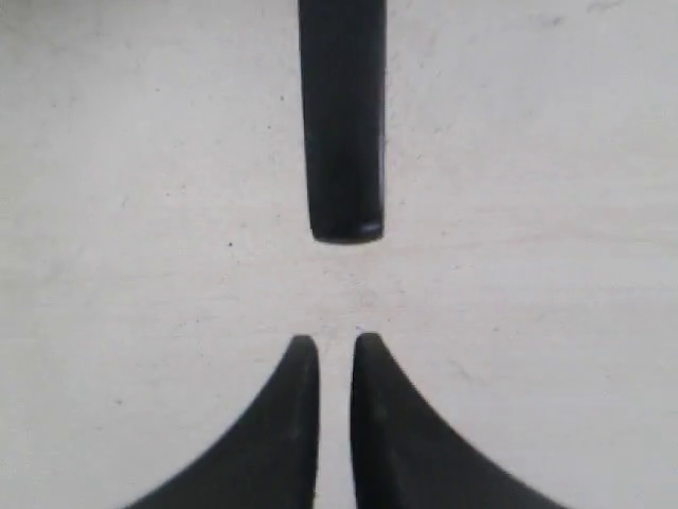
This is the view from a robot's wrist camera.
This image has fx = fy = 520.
> How much distance separates the camera from point (262,157) in m? Return JSON.
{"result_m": 0.183}
> How much distance separates the camera from point (255,225) in m? Return JSON.
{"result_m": 0.185}
> How much distance separates the camera from point (431,123) in m? Return JSON.
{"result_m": 0.173}
> How much distance separates the camera from point (74,310) in m? Return JSON.
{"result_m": 0.197}
